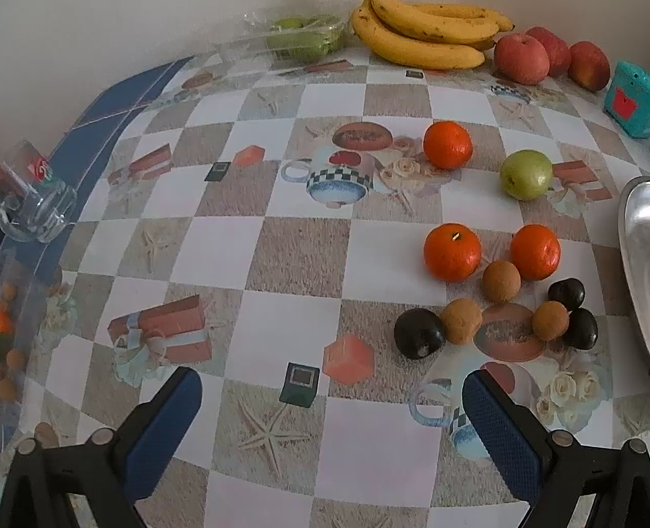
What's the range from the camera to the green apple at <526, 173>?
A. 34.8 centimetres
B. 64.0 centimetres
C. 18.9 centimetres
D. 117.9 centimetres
C
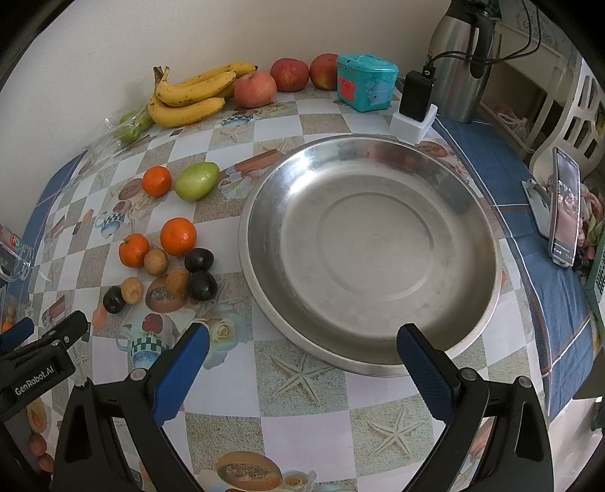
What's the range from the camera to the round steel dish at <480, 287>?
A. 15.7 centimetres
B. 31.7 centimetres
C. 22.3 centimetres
A
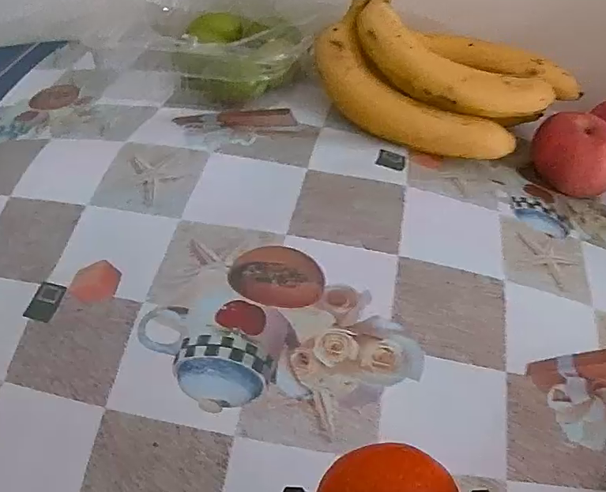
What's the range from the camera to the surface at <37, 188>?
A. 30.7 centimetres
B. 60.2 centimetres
A
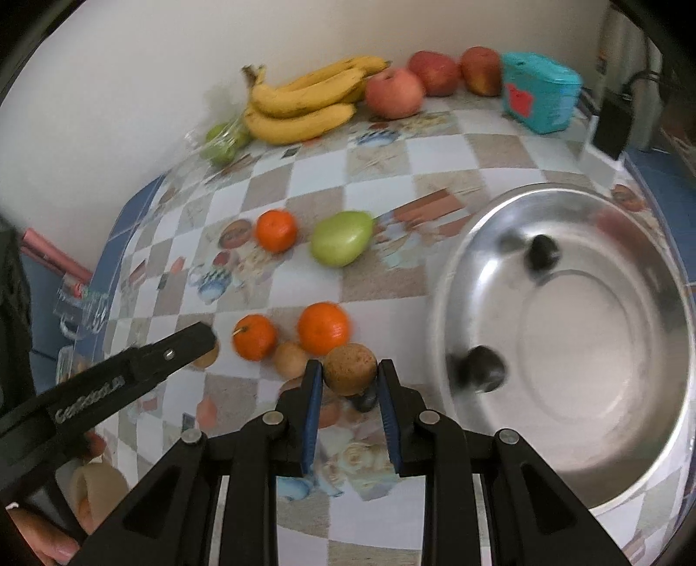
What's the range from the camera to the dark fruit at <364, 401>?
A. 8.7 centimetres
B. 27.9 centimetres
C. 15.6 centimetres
C
